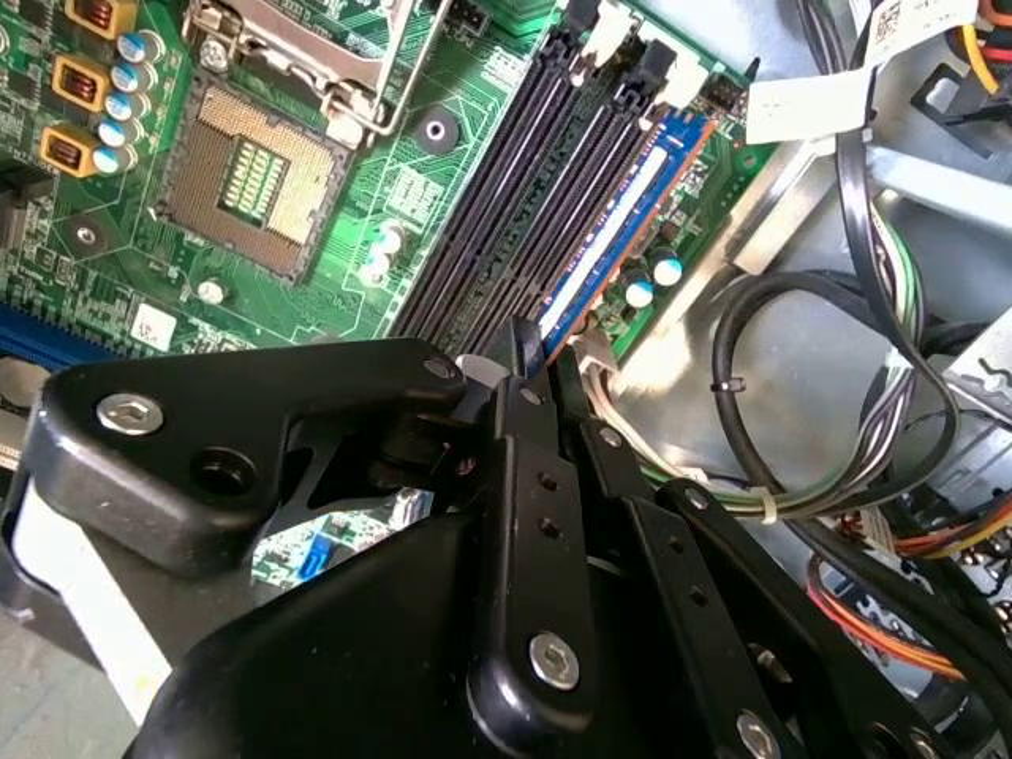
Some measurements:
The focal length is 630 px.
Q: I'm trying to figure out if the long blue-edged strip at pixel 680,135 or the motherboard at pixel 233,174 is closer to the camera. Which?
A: The long blue-edged strip.
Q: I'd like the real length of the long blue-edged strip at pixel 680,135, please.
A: 6.3 cm.
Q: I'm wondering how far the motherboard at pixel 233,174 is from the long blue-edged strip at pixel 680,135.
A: 11.7 cm.
